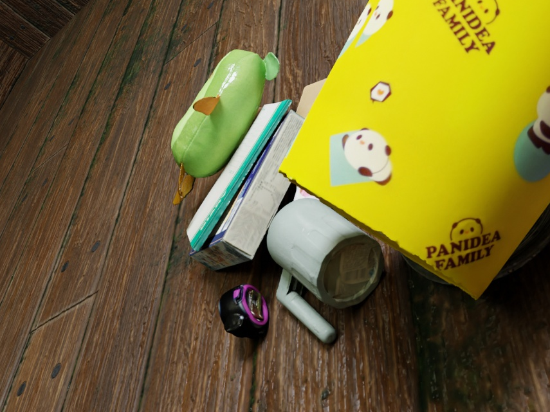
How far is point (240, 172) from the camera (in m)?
0.749
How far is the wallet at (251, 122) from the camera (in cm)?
90.9
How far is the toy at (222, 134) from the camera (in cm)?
83.7
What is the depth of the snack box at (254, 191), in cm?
74.5
